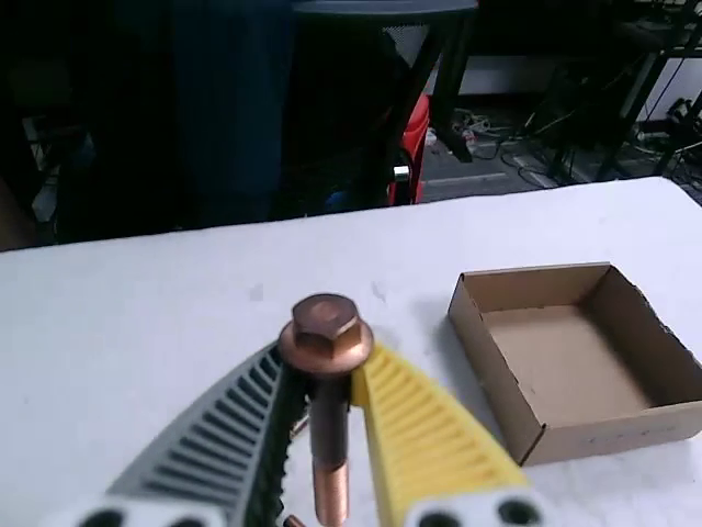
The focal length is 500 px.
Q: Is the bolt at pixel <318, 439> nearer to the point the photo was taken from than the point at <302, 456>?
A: Yes
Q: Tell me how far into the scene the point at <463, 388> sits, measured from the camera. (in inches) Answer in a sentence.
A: The depth of the point at <463, 388> is 13.9 inches.
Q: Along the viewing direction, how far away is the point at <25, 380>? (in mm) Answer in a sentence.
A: Along the camera's viewing axis, the point at <25, 380> is 299 millimetres out.
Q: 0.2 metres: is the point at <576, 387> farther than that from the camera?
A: Yes
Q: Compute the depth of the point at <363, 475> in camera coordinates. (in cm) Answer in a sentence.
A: Along the camera's viewing axis, the point at <363, 475> is 30.2 centimetres out.
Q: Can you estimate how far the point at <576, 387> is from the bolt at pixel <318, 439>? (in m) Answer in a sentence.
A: The Euclidean distance from the bolt at pixel <318, 439> to the point at <576, 387> measures 0.307 metres.
